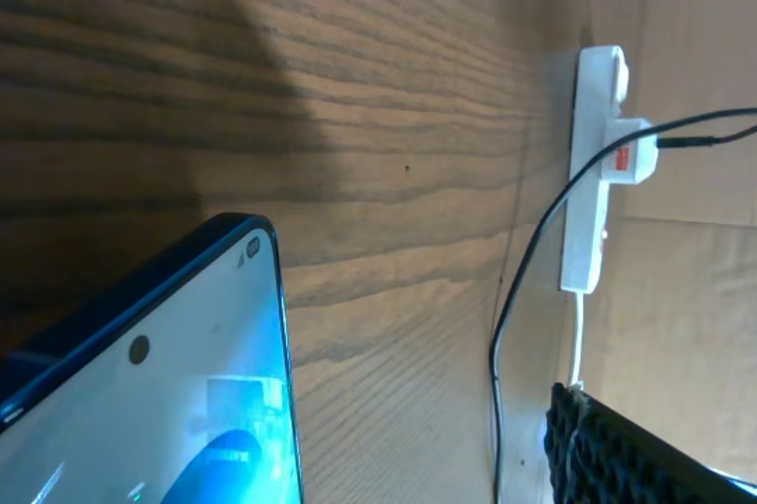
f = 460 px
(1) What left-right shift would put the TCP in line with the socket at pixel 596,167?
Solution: Right by 18.9 cm.
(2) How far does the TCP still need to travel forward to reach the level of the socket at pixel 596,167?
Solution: Approximately 29.1 cm.
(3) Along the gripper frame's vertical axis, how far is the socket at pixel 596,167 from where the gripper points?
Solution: Down by 2.8 cm.
